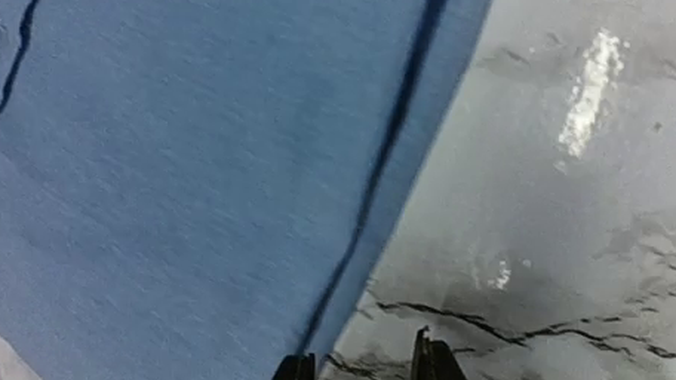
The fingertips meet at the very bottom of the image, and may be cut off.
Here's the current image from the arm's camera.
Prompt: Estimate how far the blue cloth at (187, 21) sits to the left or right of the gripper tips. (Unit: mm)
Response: left: 49 millimetres

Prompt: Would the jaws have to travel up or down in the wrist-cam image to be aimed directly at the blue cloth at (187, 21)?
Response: up

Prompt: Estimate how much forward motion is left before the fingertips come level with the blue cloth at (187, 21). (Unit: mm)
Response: 87 millimetres

